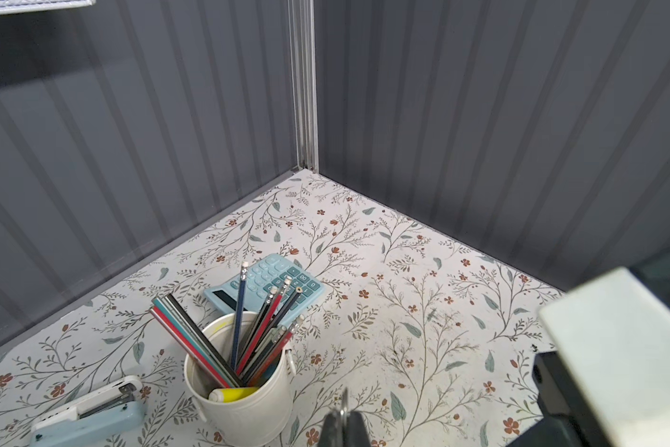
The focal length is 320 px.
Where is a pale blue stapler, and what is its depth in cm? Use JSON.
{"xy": [106, 411], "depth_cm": 35.3}
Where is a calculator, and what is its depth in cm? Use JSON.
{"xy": [267, 273], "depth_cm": 50.9}
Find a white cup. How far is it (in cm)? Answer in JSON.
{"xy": [251, 419], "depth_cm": 31.1}
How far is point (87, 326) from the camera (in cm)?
45.7
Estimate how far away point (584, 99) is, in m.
0.429
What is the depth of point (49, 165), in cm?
41.7
